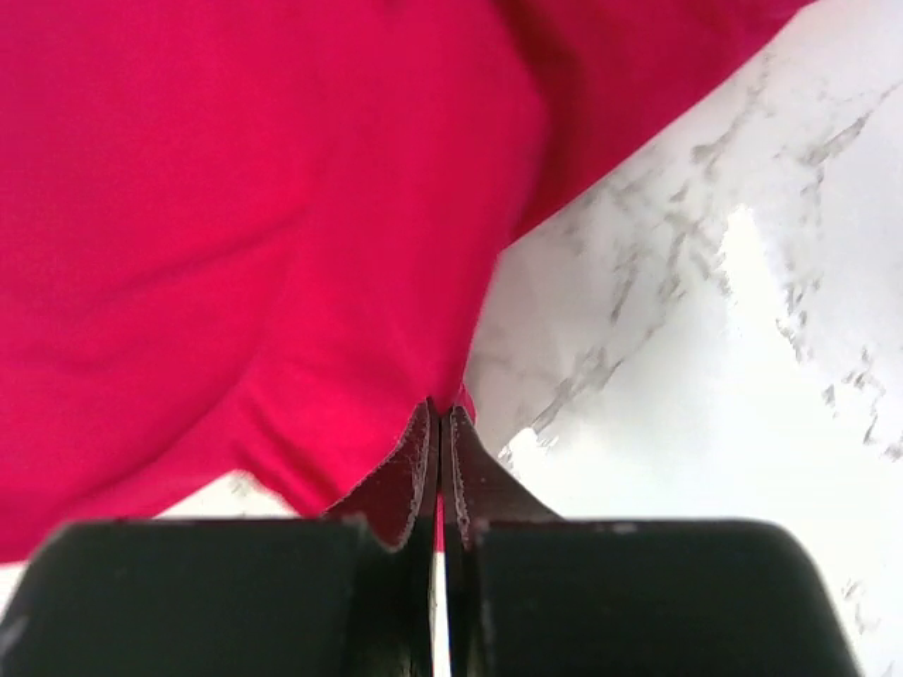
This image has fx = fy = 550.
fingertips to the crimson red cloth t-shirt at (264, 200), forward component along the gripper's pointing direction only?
To be level with the crimson red cloth t-shirt, the gripper must still advance 94 mm.
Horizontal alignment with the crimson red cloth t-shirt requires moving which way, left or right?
Aligning the TCP with the crimson red cloth t-shirt requires a shift to the left.
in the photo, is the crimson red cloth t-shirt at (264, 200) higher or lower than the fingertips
The crimson red cloth t-shirt at (264, 200) is higher in the photo.
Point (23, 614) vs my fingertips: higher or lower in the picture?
In the picture, point (23, 614) appears lower than the fingertips.
